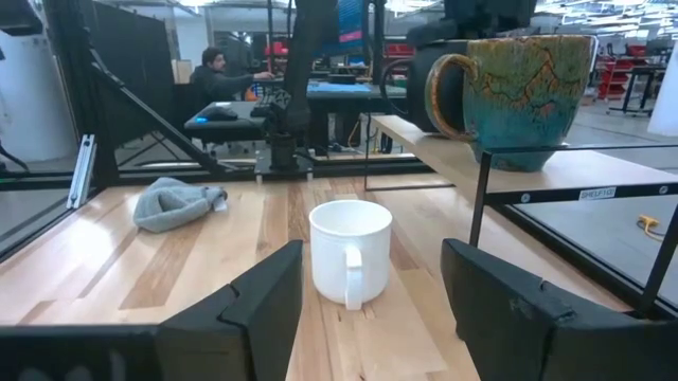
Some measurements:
Q1. To slide the grey-blue cloth seen at (x=175, y=202) away from the centre of the photo, which side of it should you push on, right or left?
A1. Right

Q2. Which half of the picture (right or left) would you mask so that the part of the grey-blue cloth seen at (x=175, y=202) stays visible?
A2. Right

